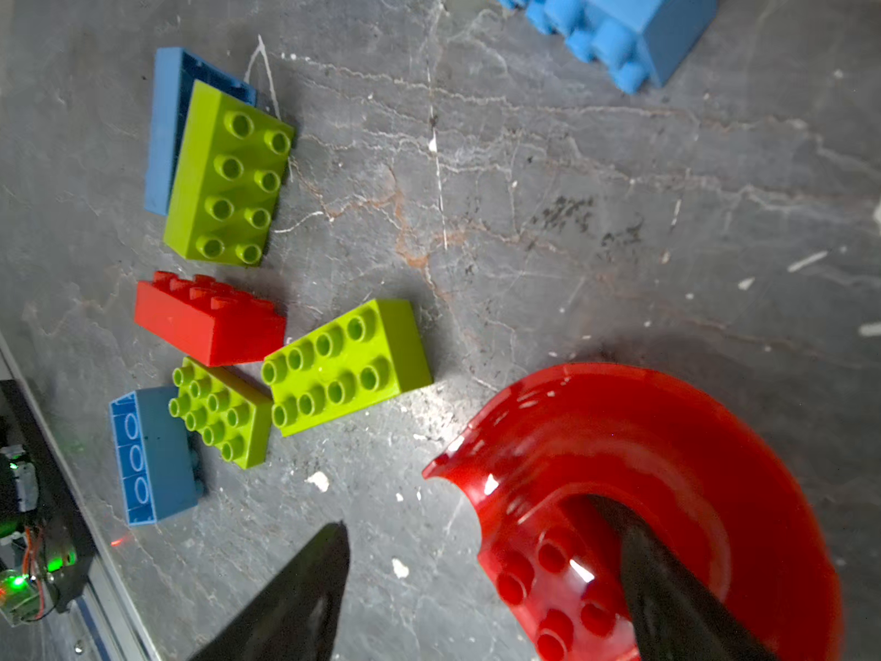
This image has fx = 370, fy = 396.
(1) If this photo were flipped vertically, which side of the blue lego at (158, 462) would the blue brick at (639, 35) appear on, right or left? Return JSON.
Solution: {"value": "right"}
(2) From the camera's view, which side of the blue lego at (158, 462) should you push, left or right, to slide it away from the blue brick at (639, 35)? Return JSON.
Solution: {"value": "right"}
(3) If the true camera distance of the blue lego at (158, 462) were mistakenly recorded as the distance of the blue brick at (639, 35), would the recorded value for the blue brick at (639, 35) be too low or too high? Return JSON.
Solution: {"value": "too high"}
